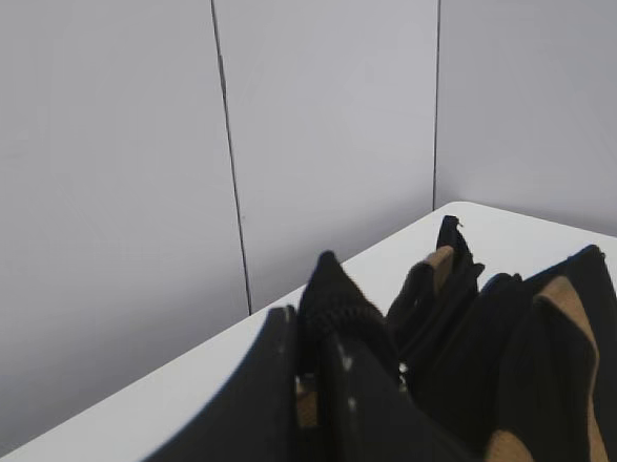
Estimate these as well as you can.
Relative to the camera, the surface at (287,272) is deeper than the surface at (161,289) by 12 centimeters.
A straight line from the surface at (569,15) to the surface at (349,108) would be 29 centimeters long.
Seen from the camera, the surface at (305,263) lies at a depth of 69 centimeters.
